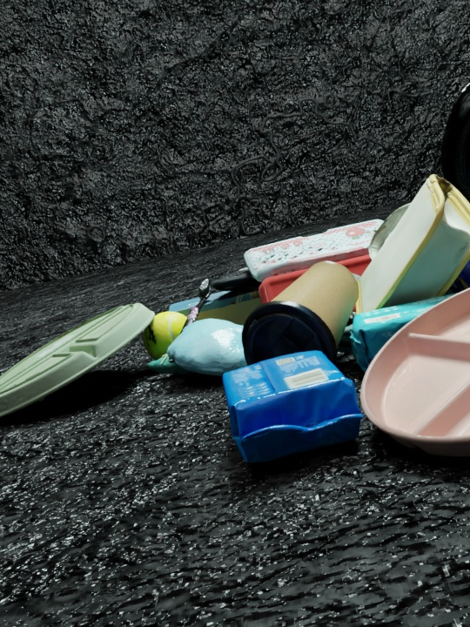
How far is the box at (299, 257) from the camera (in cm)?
101.8
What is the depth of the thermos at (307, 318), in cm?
77.4
